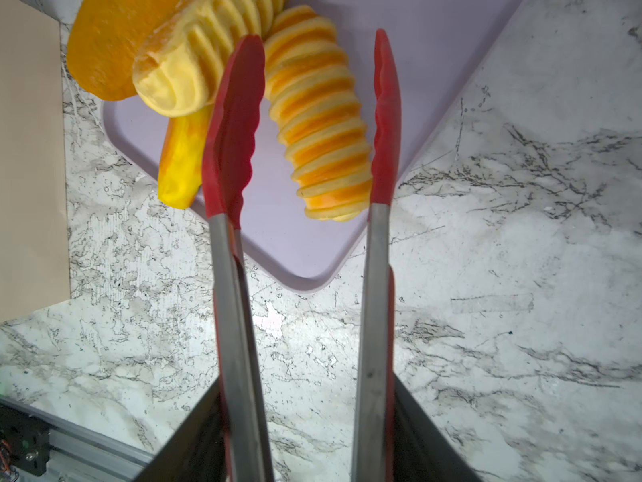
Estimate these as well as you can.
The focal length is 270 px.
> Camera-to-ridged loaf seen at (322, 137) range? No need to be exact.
~181 millimetres
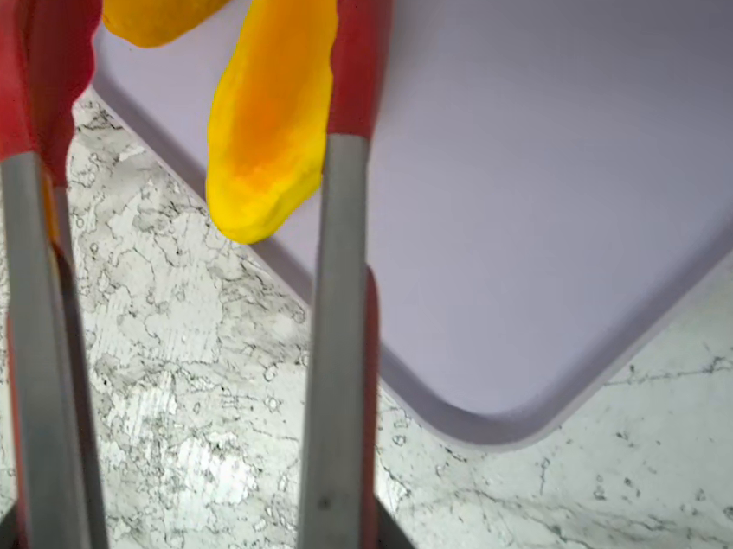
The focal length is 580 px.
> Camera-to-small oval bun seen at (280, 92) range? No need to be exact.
~218 millimetres
